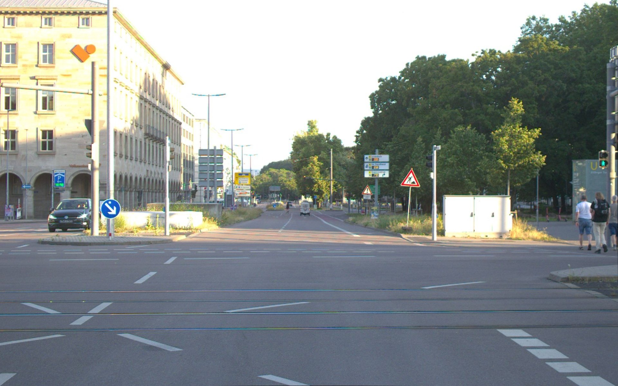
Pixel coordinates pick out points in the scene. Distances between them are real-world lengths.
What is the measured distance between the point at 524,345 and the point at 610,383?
6.75 feet

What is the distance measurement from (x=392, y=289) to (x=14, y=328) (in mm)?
6792

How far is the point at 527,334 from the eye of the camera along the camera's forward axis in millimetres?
11302

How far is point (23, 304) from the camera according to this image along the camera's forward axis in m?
14.2

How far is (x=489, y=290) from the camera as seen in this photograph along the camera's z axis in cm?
1644

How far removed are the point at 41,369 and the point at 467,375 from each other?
3425 millimetres

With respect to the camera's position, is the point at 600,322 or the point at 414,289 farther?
the point at 414,289

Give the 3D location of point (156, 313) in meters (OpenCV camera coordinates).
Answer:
(-1.78, 1.47, 13.08)

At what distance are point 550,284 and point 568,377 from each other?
355 inches

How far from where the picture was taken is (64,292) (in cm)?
1596

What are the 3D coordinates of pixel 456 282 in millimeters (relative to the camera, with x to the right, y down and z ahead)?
(2457, 1529, 18065)

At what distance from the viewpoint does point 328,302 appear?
14583 mm

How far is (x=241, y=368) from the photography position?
9150mm

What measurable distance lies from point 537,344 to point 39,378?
469cm

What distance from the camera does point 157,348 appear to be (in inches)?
399

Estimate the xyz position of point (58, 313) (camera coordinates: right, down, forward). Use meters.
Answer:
(-2.96, 1.47, 13.14)

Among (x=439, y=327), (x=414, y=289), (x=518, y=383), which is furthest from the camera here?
(x=414, y=289)

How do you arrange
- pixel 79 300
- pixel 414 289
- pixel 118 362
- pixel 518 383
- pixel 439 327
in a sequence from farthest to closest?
pixel 414 289 > pixel 79 300 > pixel 439 327 > pixel 118 362 > pixel 518 383

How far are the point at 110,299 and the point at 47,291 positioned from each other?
65.7 inches

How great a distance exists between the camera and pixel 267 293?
15.9m

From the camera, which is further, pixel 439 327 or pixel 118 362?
pixel 439 327

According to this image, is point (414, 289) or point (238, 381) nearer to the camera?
point (238, 381)

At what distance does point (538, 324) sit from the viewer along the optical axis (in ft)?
39.4
